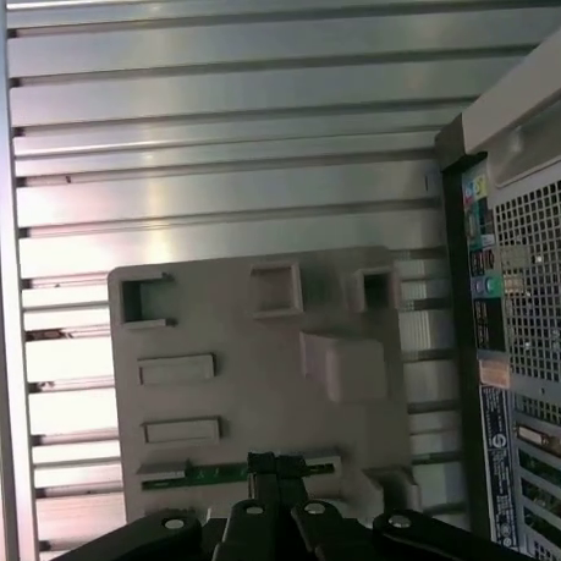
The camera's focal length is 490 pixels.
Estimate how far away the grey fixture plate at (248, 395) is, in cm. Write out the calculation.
True size ≈ 21.7 cm
Edge pixels: (116, 405), (403, 381)
Size in the image = sqrt((403 - 116)^2 + (405 - 381)^2) = 288 px
Depth = focal length * true size / size in the image = 490 * 21.7 / 288 = 36.9 cm
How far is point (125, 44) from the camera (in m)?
0.378
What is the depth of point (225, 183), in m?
0.376
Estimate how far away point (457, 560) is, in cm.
10.0
